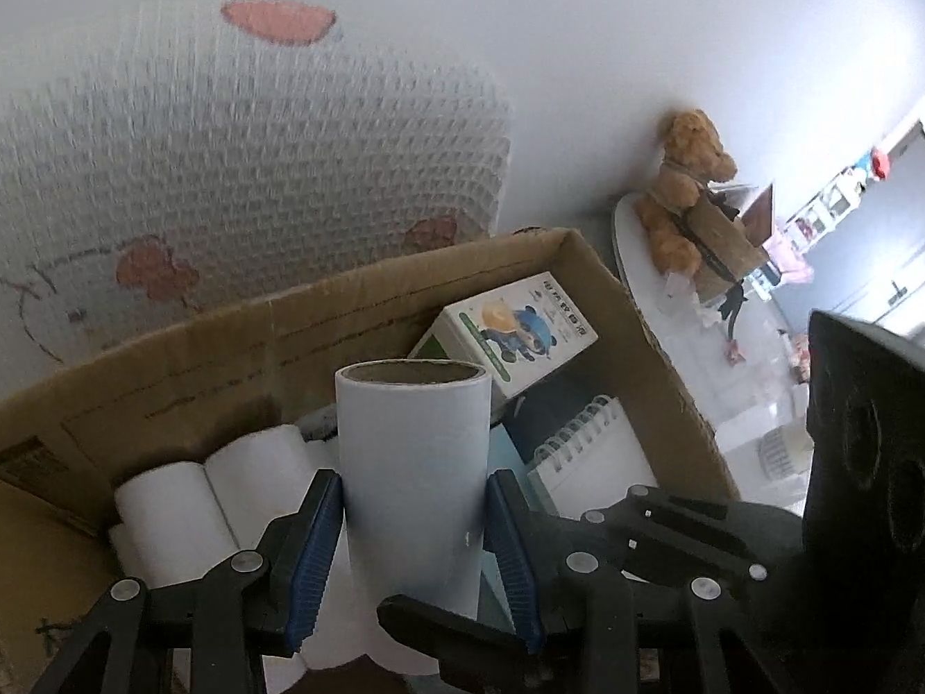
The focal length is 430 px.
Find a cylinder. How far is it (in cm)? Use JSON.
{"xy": [412, 419], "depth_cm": 10.1}
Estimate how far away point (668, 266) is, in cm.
54.6
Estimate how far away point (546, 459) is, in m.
0.196
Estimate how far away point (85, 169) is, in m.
0.113
